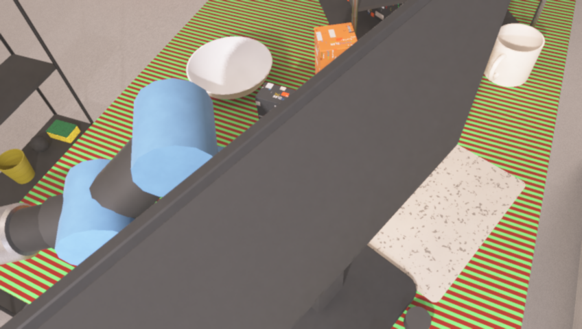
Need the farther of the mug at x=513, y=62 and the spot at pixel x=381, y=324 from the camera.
the mug at x=513, y=62
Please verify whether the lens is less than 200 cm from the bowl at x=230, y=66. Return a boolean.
true
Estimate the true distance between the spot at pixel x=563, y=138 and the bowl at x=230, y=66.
140.9 cm
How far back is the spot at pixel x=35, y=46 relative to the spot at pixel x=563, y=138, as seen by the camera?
57.0 cm
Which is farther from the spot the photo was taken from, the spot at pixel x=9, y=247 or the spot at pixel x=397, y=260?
the spot at pixel x=397, y=260
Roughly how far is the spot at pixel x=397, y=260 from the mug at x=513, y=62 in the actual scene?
47.6 cm
